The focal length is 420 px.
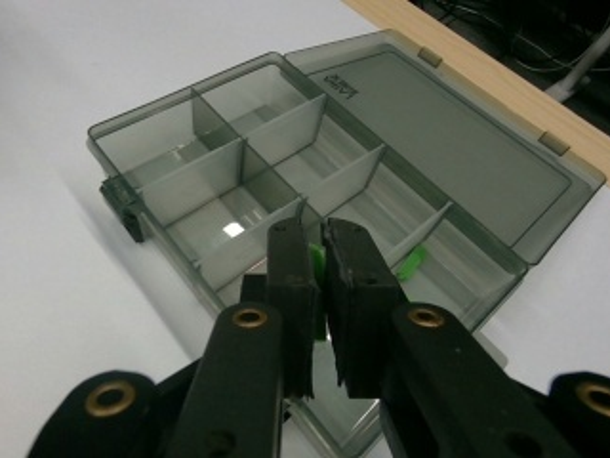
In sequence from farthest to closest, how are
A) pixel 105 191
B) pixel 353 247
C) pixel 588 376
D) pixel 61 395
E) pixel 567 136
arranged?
pixel 567 136 → pixel 105 191 → pixel 61 395 → pixel 353 247 → pixel 588 376

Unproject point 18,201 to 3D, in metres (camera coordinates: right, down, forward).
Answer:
(-0.161, -0.016, 0.222)

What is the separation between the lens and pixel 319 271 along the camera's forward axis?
0.100m

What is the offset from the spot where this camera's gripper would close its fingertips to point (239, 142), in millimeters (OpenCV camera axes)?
(-37, -52, 106)

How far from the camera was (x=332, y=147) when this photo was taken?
27.7cm

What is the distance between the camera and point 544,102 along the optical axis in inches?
15.63

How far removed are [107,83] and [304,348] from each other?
0.910ft

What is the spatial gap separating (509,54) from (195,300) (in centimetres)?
172.1

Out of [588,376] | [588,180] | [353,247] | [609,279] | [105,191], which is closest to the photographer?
[588,376]

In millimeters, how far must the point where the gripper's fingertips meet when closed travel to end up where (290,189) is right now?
100

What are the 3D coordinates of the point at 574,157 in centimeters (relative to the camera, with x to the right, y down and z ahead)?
(19.2, -5.1, 30.6)

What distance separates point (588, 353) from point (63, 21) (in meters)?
0.419

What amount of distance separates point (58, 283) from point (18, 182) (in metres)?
0.073

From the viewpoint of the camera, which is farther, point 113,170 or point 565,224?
point 565,224

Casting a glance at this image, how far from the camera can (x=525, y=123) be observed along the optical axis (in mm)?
321

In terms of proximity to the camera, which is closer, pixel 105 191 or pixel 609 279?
pixel 105 191

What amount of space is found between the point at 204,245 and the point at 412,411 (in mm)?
177

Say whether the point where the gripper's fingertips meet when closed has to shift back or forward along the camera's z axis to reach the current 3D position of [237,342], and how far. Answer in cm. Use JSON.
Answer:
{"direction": "back", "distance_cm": 4.8}

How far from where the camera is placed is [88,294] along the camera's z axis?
0.202 m

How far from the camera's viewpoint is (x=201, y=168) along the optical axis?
0.700ft

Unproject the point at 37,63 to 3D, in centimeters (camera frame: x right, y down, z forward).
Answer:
(-19.1, -11.7, 28.1)

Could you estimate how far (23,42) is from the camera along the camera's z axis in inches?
11.39

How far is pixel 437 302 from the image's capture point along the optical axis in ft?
0.767

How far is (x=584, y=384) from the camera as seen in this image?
61 millimetres

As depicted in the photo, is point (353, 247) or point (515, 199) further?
point (515, 199)

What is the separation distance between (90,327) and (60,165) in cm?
10.7

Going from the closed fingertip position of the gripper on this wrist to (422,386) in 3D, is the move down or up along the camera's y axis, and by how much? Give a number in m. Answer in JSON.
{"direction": "down", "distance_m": 0.016}
